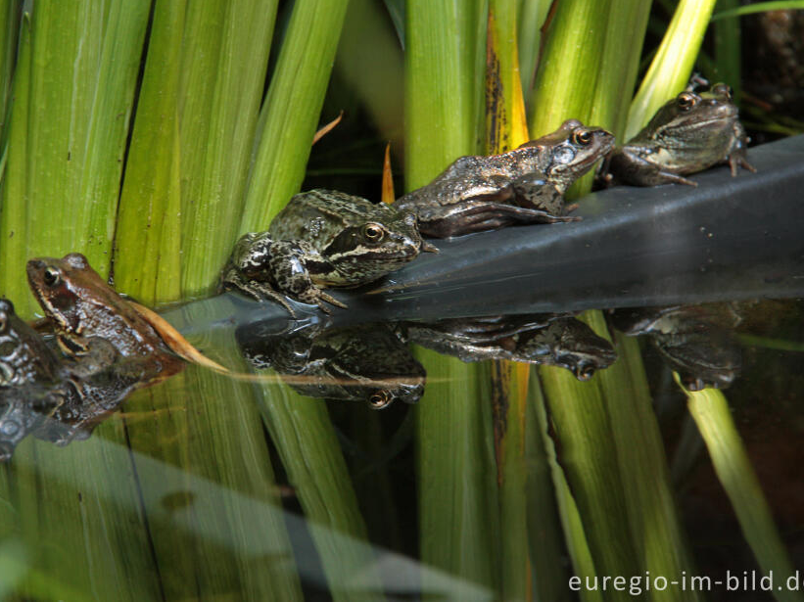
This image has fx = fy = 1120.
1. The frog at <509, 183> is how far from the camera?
41.7cm
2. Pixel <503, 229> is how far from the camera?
42.4cm
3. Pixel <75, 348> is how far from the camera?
34.6cm
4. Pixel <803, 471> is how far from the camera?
26.5cm
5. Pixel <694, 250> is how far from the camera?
42.3cm
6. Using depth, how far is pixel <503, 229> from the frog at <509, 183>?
1.8cm
